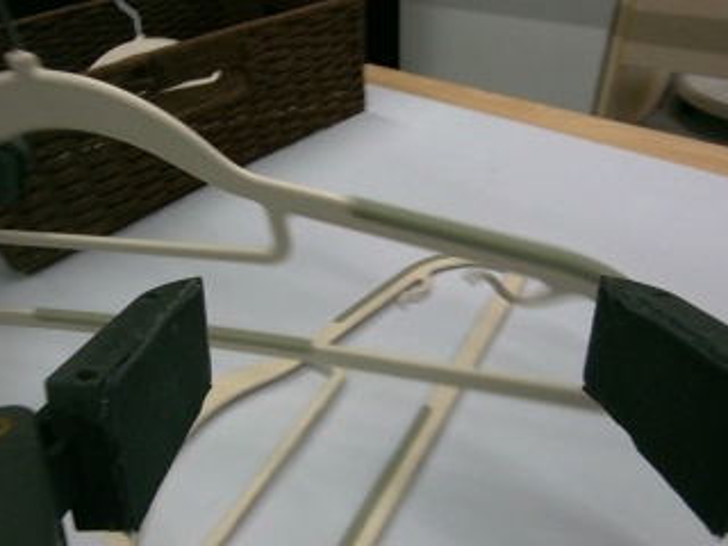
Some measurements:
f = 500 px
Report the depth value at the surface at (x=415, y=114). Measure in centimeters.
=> 53.2 cm
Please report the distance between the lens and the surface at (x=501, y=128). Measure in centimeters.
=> 49.0 cm
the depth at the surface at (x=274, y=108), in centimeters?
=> 46.1 cm
